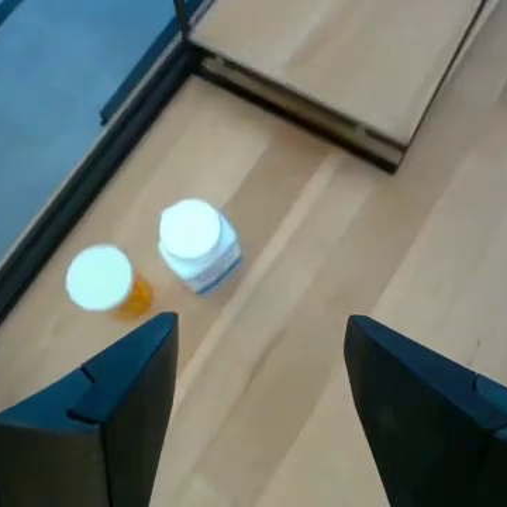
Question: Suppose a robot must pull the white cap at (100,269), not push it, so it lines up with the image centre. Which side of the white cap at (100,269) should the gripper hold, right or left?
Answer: Right.

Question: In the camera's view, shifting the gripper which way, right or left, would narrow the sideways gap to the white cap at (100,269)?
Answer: Left.

